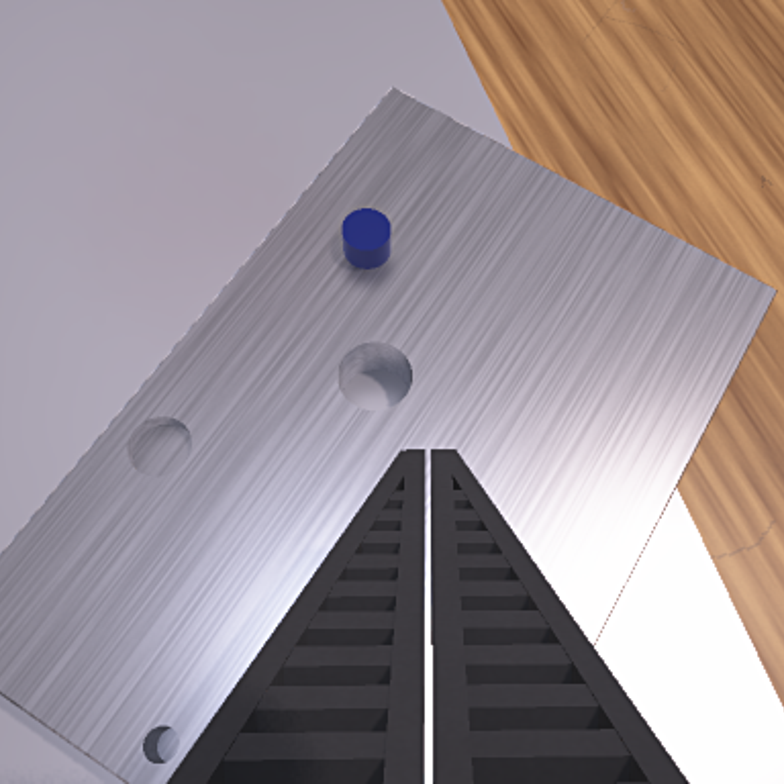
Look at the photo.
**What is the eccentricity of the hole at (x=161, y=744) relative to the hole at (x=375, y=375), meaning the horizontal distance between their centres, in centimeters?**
8.0

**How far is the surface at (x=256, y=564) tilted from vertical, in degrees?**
90

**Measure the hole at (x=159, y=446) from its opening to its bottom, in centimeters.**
0.4

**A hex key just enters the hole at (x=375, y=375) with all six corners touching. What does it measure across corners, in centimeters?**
1.6

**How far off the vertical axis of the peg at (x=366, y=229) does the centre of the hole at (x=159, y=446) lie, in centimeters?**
6.2

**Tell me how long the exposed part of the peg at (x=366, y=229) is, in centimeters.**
0.8

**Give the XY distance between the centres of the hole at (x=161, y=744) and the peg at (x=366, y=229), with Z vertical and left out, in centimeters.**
10.8

